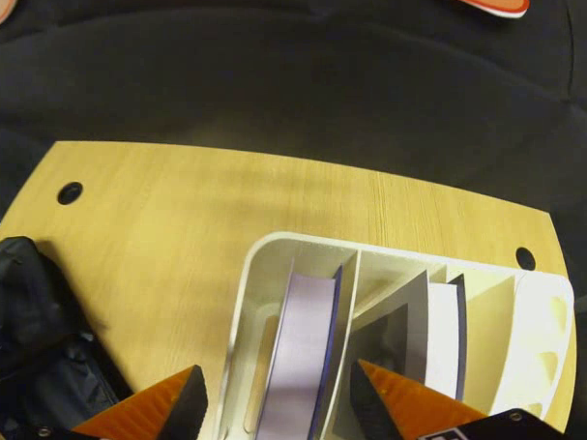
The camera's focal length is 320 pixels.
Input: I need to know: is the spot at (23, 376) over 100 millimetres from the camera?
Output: Yep.
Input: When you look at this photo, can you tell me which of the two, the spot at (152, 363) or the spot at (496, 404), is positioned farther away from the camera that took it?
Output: The spot at (152, 363).
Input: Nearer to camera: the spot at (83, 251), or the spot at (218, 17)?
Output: The spot at (218, 17).
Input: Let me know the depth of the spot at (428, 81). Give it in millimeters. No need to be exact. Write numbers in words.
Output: Three hundred thirteen millimetres.
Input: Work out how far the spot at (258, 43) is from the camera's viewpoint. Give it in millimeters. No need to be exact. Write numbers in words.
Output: Two hundred ninety-six millimetres.
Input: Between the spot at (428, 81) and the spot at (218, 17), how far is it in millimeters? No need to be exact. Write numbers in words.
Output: Two hundred forty-eight millimetres.
